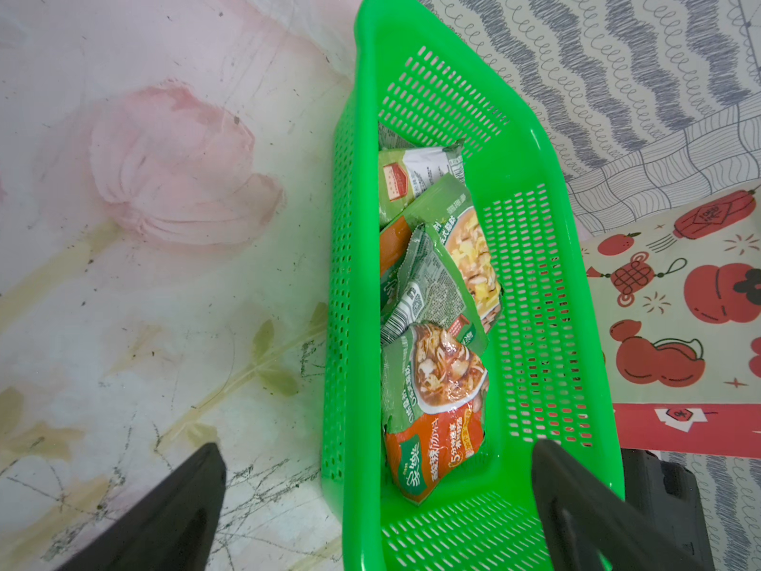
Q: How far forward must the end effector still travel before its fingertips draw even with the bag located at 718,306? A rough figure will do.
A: roughly 7in
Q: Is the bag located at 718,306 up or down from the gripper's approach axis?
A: down
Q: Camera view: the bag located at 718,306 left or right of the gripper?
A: right
